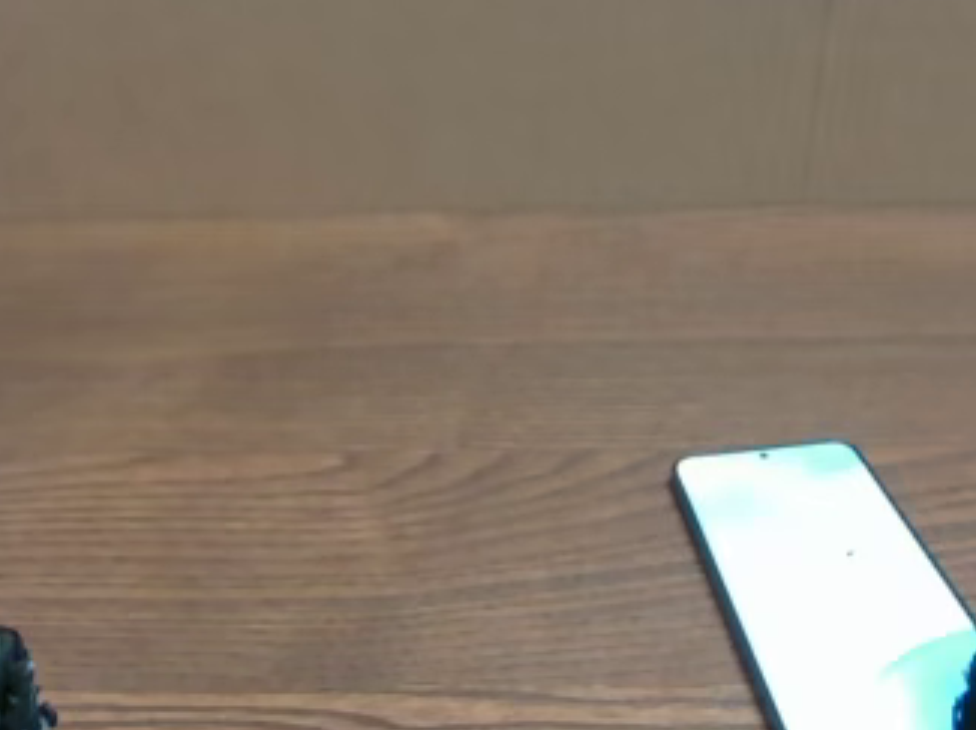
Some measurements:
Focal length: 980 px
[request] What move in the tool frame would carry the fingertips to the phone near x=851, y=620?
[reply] Right 4.3 inches, down 5.8 inches and forward 6.7 inches
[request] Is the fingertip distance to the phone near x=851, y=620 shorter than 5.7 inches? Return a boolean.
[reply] False
